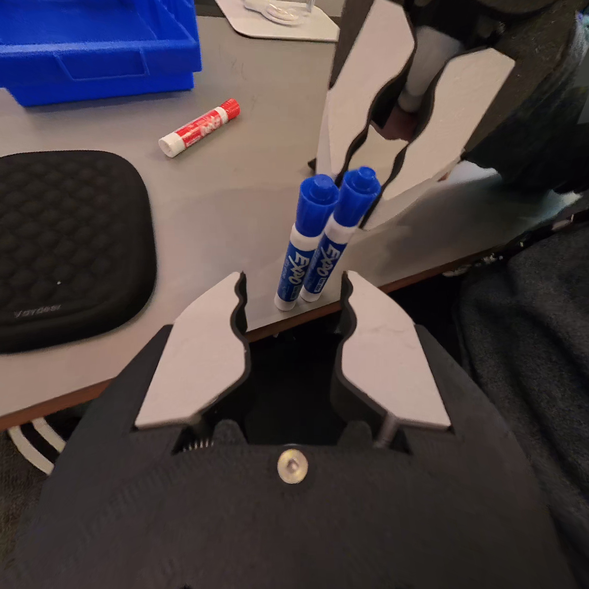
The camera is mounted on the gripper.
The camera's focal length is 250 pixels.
Which one is deeper in the image, the surface at 138,13 or the surface at 495,298?
surface at 138,13

Any idea how far the surface at 539,372 is from the surface at 495,298 (mm)? Just the number.
75

Guess how far the surface at 569,396 is from the lens. (in mm) Just the number.
159

The surface at 109,232 — depth (mm)? Just the number.
193

Which sits closer to the camera, the surface at 232,326 or the surface at 539,372, in this frame?
surface at 232,326

how far apart the surface at 125,238 and the surface at 109,232
(in mm) Just the number.
13

